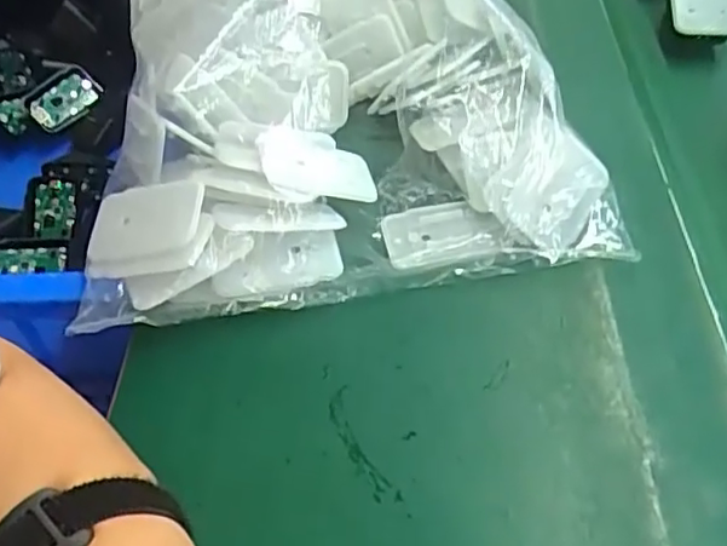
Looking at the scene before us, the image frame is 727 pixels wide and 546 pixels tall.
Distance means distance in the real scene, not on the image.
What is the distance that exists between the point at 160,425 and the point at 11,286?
0.115 meters

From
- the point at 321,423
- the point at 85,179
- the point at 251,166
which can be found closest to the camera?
the point at 321,423

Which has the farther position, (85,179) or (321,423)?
(85,179)

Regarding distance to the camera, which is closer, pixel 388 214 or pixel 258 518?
pixel 258 518

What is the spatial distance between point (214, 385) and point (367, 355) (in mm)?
77

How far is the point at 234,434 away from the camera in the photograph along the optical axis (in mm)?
348

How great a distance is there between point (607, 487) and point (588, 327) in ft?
0.255

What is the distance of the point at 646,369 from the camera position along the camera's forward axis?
1.134 feet

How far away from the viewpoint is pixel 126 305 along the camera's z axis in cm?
37.3

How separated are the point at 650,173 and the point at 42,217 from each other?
44.8cm

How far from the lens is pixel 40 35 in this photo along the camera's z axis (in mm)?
672

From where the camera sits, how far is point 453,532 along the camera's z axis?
0.309 meters

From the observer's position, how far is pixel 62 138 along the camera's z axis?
636 mm

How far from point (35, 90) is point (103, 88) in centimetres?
6.0

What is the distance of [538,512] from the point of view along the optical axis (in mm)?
309

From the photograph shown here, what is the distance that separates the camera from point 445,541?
1.009 ft

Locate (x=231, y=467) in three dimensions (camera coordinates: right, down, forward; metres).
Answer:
(-0.061, 0.090, 0.341)

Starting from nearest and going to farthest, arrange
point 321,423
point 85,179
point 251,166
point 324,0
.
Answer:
point 321,423
point 251,166
point 324,0
point 85,179

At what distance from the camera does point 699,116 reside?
0.459 metres

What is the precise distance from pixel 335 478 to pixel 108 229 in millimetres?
182

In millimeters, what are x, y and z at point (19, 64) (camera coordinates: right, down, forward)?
(-314, -190, 642)

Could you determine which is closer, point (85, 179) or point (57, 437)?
point (57, 437)

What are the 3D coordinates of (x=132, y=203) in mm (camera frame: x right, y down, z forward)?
(-126, -37, 389)
